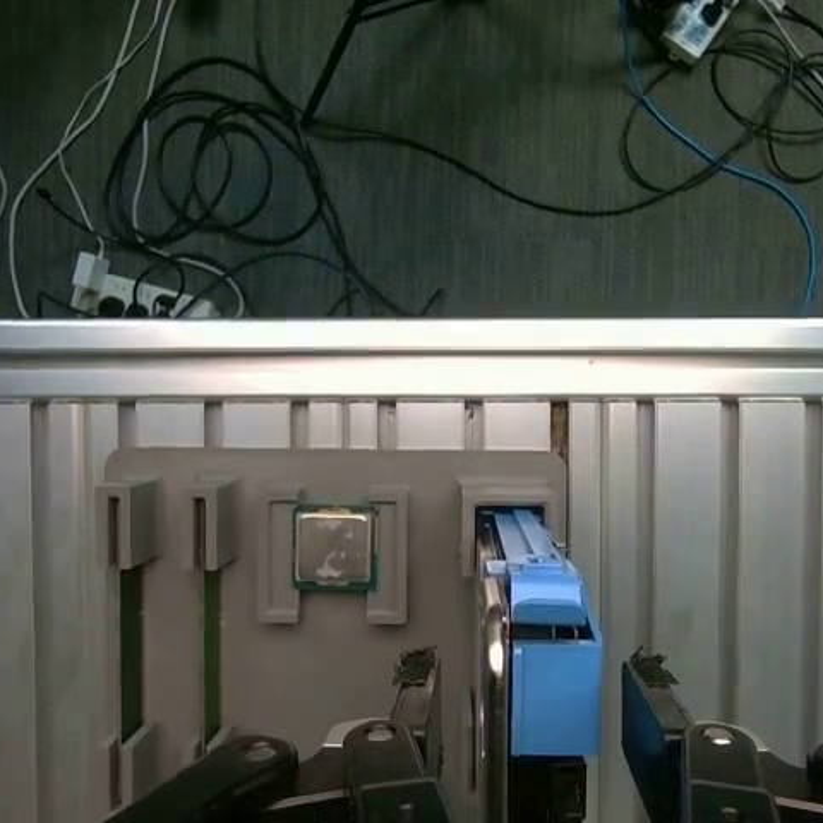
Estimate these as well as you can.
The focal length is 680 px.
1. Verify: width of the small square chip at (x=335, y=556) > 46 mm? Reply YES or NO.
NO
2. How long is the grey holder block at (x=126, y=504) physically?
Approx. 37 mm
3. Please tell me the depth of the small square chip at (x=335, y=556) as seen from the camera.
Approx. 292 mm
